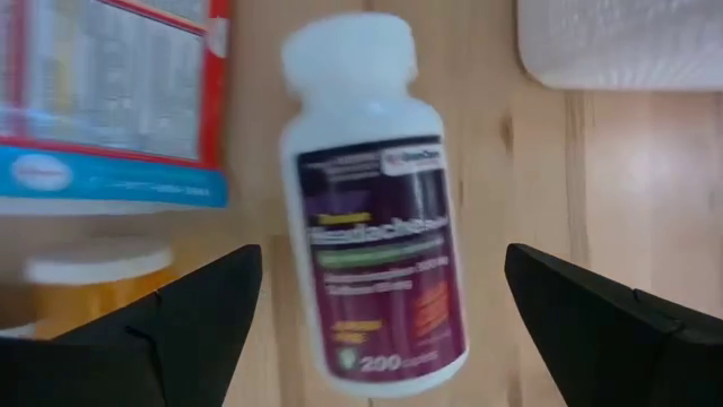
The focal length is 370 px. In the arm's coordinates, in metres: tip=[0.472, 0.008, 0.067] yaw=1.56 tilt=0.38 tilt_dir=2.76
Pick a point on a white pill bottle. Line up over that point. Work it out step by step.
White pill bottle: pixel (363, 146)
Going straight down, the gripper lands at: (389, 261)
Error right in the image ≈ -0.008 m
Error up in the image ≈ 0.036 m
Image right, in the arm's axes = (cos(yaw), sin(yaw)) = (cos(1.56), sin(1.56)) = (0.011, 1.000)
Image up, in the arm's axes = (-sin(yaw), cos(yaw)) = (-1.000, 0.011)
Move = error right * image right + error up * image up = -0.008 * (0.011, 1.000) + 0.036 * (-1.000, 0.011) = (-0.036, -0.008) m
Goal = tip + move = (0.472, 0.008) + (-0.036, -0.008) = (0.436, 0.000) m
Length of the move = sqrt((-0.036)^2 + (-0.008)^2) = 0.037 m
Lined up before the move (within 0.02 m)? 0.037 >= 0.02, so no
